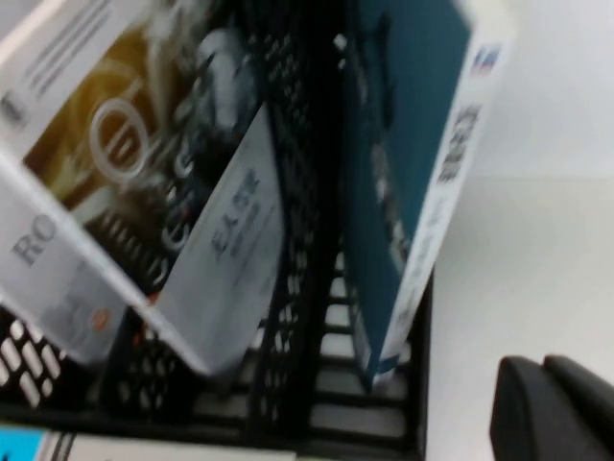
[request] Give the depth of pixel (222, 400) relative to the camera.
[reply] Somewhere near 39.5 cm.
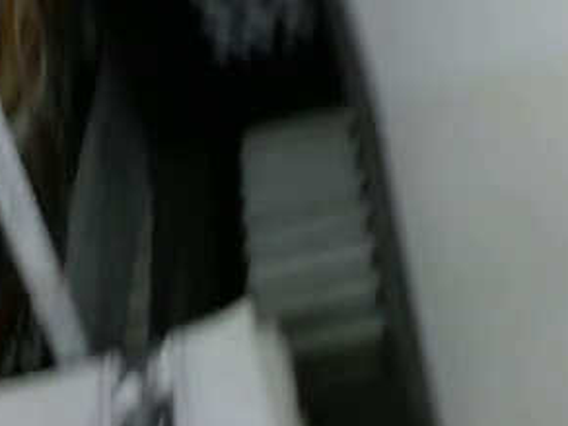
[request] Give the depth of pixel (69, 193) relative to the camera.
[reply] Somewhere near 44.7 cm.
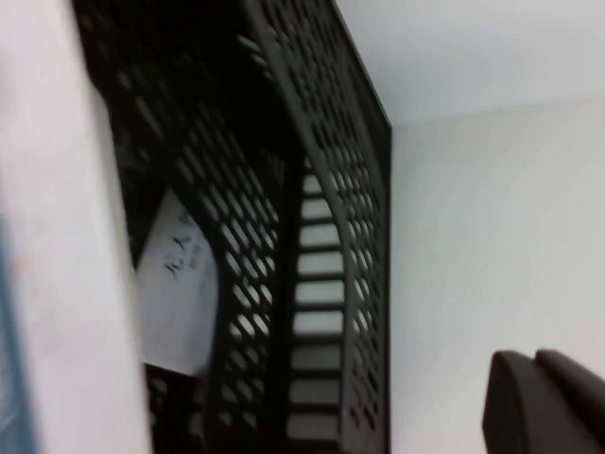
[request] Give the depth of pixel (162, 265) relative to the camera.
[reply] Somewhere near 38.9 cm.
